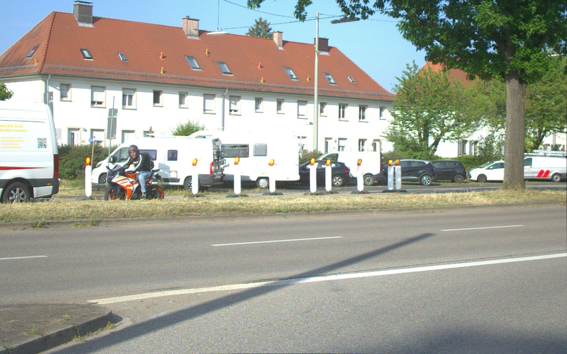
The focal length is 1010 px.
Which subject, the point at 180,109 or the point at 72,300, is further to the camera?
the point at 180,109

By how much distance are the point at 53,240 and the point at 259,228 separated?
473cm

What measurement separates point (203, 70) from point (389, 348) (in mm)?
67439

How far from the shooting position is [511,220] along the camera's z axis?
79.7 ft

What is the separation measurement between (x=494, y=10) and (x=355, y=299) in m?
18.9

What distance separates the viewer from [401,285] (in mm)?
12135

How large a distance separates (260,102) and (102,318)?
227 ft

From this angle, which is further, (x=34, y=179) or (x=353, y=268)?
(x=34, y=179)

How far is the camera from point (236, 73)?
7689 cm

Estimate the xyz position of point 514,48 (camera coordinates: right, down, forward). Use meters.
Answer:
(6.93, -3.70, 30.10)

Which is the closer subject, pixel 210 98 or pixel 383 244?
pixel 383 244

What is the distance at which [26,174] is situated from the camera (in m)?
23.5

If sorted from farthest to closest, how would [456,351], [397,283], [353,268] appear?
[353,268], [397,283], [456,351]

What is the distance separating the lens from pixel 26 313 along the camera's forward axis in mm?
8934

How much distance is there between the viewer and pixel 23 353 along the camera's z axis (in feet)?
23.6

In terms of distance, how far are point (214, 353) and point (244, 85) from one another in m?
68.6

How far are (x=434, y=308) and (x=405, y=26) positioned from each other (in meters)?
21.5

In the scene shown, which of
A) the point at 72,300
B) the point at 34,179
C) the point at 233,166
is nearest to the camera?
the point at 72,300

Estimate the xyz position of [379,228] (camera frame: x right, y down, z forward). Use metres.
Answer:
(2.01, 1.12, 20.76)

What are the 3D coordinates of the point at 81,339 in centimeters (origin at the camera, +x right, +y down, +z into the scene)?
(-158, 130, 798)

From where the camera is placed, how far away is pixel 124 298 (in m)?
10.5

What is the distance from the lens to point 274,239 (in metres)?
17.5

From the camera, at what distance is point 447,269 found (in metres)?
14.0
